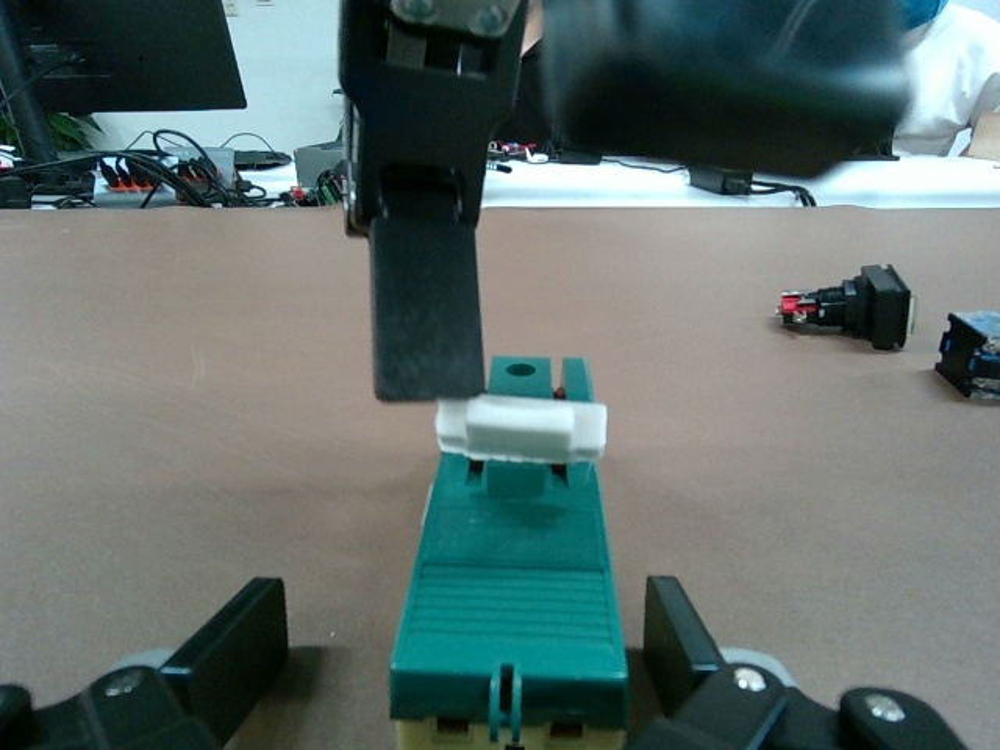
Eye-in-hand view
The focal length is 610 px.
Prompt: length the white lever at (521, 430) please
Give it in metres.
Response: 0.037

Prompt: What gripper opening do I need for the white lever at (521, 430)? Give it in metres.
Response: 0.014

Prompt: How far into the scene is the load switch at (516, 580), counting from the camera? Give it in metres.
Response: 0.128

